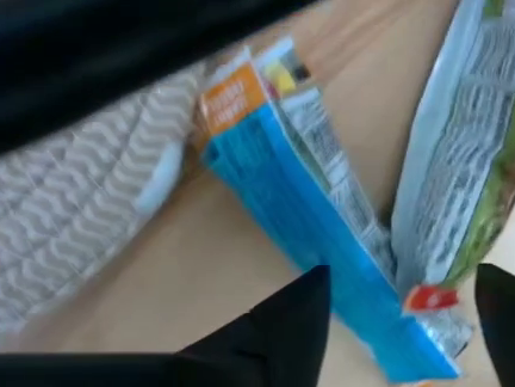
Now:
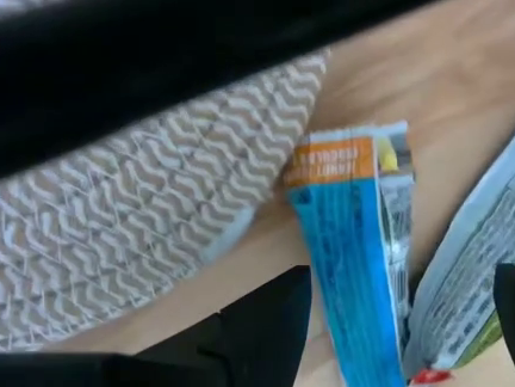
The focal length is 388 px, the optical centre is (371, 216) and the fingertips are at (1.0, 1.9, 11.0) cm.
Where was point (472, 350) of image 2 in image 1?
[463, 255]
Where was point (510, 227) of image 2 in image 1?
[474, 119]
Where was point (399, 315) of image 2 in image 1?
[374, 244]
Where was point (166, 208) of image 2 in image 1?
[83, 161]
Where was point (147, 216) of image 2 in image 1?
[65, 175]
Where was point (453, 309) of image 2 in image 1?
[433, 219]
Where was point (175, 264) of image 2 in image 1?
[111, 222]
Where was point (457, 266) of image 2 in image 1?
[429, 177]
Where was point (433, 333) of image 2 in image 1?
[417, 250]
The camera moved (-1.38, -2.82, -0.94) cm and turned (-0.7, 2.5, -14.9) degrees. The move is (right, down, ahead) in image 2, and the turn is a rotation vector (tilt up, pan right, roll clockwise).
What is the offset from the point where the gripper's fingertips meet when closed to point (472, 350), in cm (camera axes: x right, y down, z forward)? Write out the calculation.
Same point in image 1: (463, 255)
Lens distortion: small
Corrected for the turn = (463, 255) rotated by (0.7, -2.5, 14.9) degrees = (433, 270)
Disparity in y = 270 − 350 = -80 px
Pixels from centre = 270 − 216 = 54 px
Depth = (focal length × move down − pixels from centre × move ahead) / disparity = (388 × (-2.82) − 54 × (-0.94)) / (-80) = (-1094.16 − (-50.76)) / (-80) = -1043.4 / (-80) = 13.0 cm
Right of the camera = (x − centre x) × depth / focal length = (472 − 371) × 13.0 / 388 = 3.4 cm
Down from the camera = (y − centre y) × depth / focal length = (350 − 216) × 13.0 / 388 = 4.5 cm
From the fingertips = (right, down, depth) − fingertips = (3.4, 4.5, 13.0) − (1.0, 1.9, 11.0) = (2.4, 2.6, 2.0) cm
Is that point where the fingertips would close? no
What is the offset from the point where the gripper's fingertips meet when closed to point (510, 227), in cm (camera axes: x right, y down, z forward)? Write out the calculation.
Same point in image 1: (474, 119)
Lens distortion: small
Corrected for the turn = (474, 119) rotated by (0.7, -2.5, 14.9) degrees = (478, 143)
Disparity in y = 143 − 227 = -84 px
Pixels from centre = 143 − 216 = -73 px
Depth = (focal length × move down − pixels from centre × move ahead) / disparity = (388 × (-2.82) − (-73) × (-0.94)) / (-84) = (-1094.16 − 68.62) / (-84) = -1162.78 / (-84) = 13.8 cm
Right of the camera = (x − centre x) × depth / focal length = (510 − 371) × 13.8 / 388 = 4.9 cm
Down from the camera = (y − centre y) × depth / focal length = (227 − 216) × 13.8 / 388 = 0.4 cm
From the fingertips = (right, down, depth) − fingertips = (4.9, 0.4, 13.8) − (1.0, 1.9, 11.0) = (3.9, -1.5, 2.8) cm
Is that point where the fingertips would close? no
